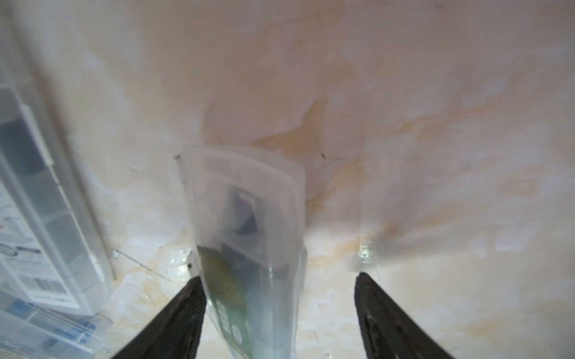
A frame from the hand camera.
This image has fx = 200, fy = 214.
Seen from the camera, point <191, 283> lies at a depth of 8.8 centimetres.
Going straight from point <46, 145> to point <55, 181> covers 1.3 centimetres.
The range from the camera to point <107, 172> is 8.3 centimetres.
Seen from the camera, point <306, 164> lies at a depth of 7.4 centimetres.
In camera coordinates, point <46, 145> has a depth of 7.3 centimetres.
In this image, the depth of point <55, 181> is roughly 7.7 centimetres.
